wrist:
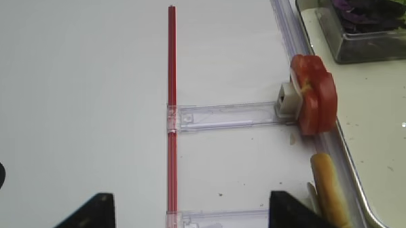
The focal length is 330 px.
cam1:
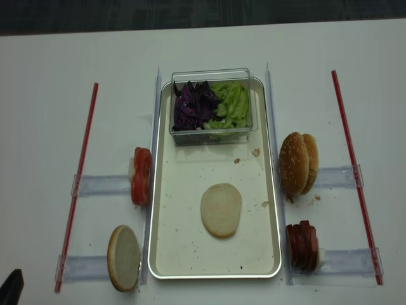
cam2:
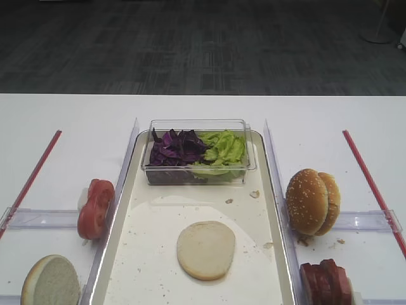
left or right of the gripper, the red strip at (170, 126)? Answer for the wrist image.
Left.

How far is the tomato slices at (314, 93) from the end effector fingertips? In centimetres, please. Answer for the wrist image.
26.2 centimetres.

